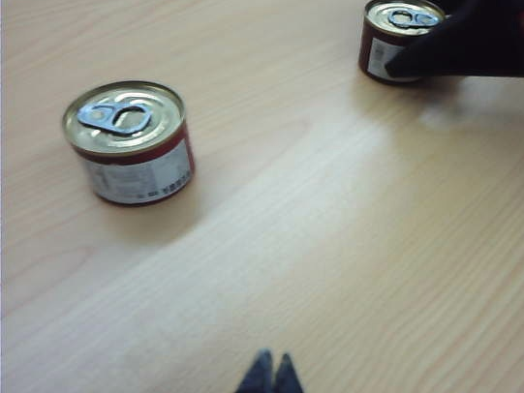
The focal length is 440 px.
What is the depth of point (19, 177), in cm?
23.1
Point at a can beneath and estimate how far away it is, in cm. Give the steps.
Position in the image: (126, 127)
Edge pixels: (117, 82), (138, 203)
Apparent span = sqrt((138 - 117)**2 + (203 - 82)**2) = 123 px
Physical span ~ 6.2 cm
Depth = focal length * physical span / apparent span = 440 * 6.2 / 123 = 22.2 cm
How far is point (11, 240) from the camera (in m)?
0.20
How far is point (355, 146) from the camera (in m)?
0.26
